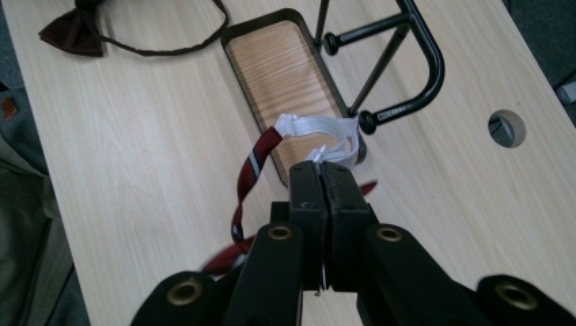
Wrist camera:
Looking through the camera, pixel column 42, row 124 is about 327 millimetres away.
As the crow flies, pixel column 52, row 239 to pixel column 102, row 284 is 129 millimetres.
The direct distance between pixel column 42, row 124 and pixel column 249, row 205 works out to 249 millimetres.
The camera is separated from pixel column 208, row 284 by 58 millimetres.
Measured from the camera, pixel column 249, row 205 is 326 millimetres away.
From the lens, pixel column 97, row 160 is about 323 millimetres away.
